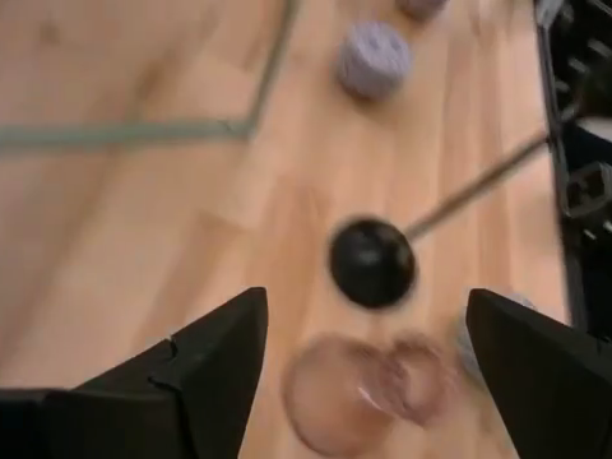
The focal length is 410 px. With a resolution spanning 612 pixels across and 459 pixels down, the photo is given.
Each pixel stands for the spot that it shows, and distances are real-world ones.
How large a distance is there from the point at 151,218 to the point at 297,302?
8.9 centimetres

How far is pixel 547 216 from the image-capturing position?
0.303 m

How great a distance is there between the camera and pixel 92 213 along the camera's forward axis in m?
0.213

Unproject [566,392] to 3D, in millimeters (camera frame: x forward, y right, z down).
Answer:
(66, 44, 27)

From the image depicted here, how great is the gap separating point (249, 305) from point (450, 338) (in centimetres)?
18.7

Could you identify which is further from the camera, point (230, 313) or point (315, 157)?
point (315, 157)

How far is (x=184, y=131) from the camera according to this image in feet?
0.796

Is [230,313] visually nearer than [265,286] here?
Yes

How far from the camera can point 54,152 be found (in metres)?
0.218

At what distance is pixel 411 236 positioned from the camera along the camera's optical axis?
26.0 cm

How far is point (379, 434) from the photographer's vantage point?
0.699 feet

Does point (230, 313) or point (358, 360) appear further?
point (358, 360)

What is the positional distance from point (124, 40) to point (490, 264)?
0.271 m

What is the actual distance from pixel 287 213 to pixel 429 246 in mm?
95

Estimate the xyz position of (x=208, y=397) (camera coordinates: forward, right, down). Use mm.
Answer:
(69, -16, 28)

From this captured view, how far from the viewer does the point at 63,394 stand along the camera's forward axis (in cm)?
3.8

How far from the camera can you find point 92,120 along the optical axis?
22.9 centimetres
